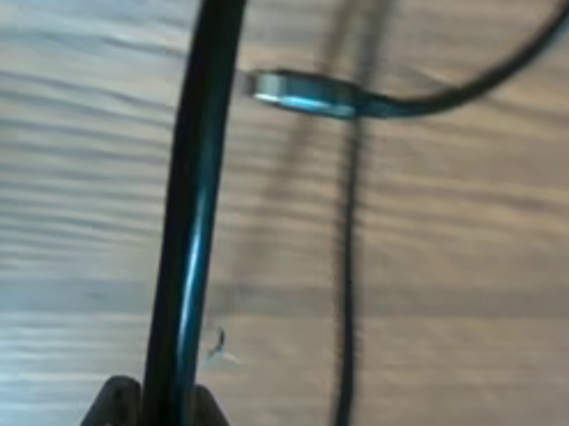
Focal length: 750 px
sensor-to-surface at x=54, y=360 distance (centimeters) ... 21
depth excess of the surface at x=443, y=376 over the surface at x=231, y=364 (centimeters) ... 4
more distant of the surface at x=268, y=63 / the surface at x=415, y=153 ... surface at x=415, y=153
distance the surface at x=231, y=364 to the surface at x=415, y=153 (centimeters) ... 9
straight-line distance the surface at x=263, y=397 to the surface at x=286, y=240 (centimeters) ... 5
